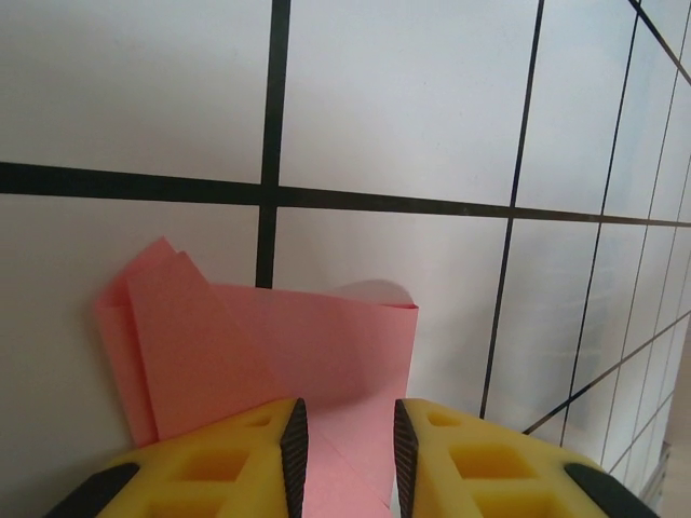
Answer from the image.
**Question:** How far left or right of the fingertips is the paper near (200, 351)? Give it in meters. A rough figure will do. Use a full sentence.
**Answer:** To line the gripper up with the paper near (200, 351), it needs to move 0.03 m to the left.

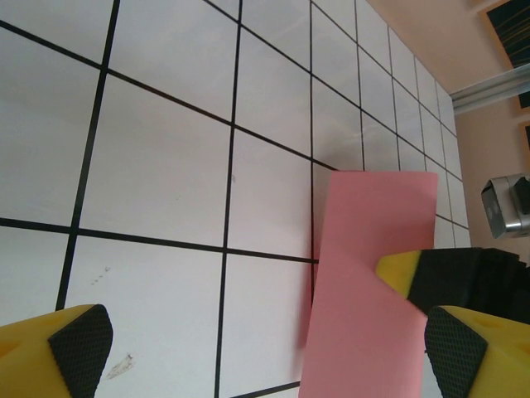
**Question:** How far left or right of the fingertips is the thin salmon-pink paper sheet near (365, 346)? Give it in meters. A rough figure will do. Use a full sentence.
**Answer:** To line the gripper up with the thin salmon-pink paper sheet near (365, 346), it needs to move 0.07 m to the right.

